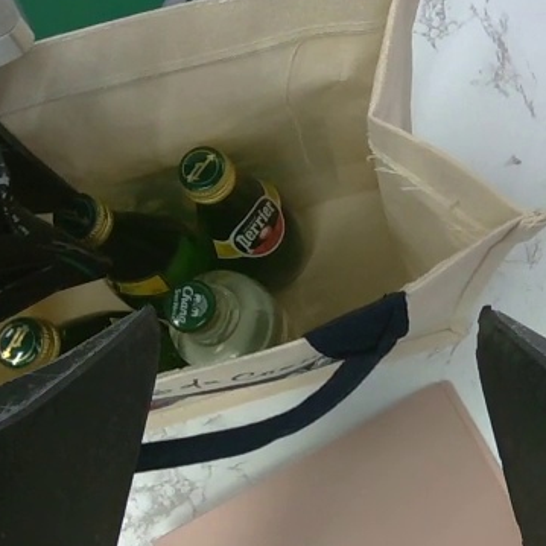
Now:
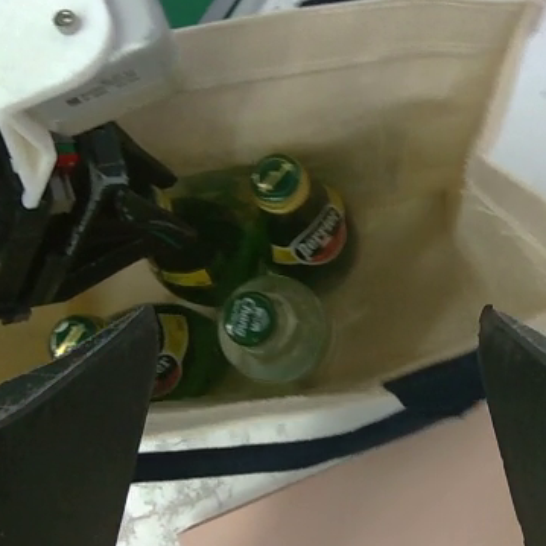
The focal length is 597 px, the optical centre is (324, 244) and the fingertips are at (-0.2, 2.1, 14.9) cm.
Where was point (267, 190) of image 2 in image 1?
[194, 180]
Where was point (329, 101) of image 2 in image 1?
[239, 90]
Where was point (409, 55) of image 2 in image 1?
[304, 38]
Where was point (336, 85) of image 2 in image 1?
[242, 74]
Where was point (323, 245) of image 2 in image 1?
[261, 236]
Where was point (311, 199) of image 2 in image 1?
[239, 187]
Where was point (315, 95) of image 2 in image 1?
[225, 85]
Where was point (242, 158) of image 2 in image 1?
[171, 158]
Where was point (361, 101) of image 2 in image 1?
[269, 89]
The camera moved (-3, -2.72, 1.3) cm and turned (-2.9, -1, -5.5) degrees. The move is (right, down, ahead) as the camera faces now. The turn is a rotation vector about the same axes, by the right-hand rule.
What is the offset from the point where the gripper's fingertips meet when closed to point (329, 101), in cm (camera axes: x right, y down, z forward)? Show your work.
Same point in image 1: (239, 90)
Lens distortion: small
Without the rotation = (239, 90) rotated by (2.9, 1, 5.5) degrees = (265, 51)
Disparity in x = 265 - 329 = -64 px
Pixels from centre = 265 - 324 = -59 px
Depth = (focal length * move right - pixels from centre * move ahead) / disparity = (597 * (-3) - (-59) * 1.3) / (-64) = (-1791 - (-76.7)) / (-64) = -1714.3 / (-64) = 26.8 cm
Right of the camera = (x - centre x) * depth / focal length = (329 - 324) * 26.8 / 597 = 0.2 cm
Down from the camera = (y - centre y) * depth / focal length = (101 - 244) * 26.8 / 597 = -6.4 cm
From the fingertips = (right, down, depth) - fingertips = (0.2, -6.4, 26.8) - (-0.2, 2.1, 14.9) = (0.4, -8.5, 11.9) cm
Is that point where the fingertips would close? no
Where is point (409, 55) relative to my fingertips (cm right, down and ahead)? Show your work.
Same point in image 1: (304, 38)
Lens distortion: small
Without the rotation = (304, 38) rotated by (2.9, 1, 5.5) degrees = (336, 3)
Disparity in x = 336 - 409 = -73 px
Pixels from centre = 336 - 324 = 12 px
Depth = (focal length * move right - pixels from centre * move ahead) / disparity = (597 * (-3) - 12 * 1.3) / (-73) = (-1791 - 15.6) / (-73) = -1806.6 / (-73) = 24.7 cm
Right of the camera = (x - centre x) * depth / focal length = (409 - 324) * 24.7 / 597 = 3.5 cm
Down from the camera = (y - centre y) * depth / focal length = (55 - 244) * 24.7 / 597 = -7.8 cm
From the fingertips = (right, down, depth) - fingertips = (3.5, -7.8, 24.7) - (-0.2, 2.1, 14.9) = (3.7, -9.9, 9.8) cm
Is that point where the fingertips would close? no
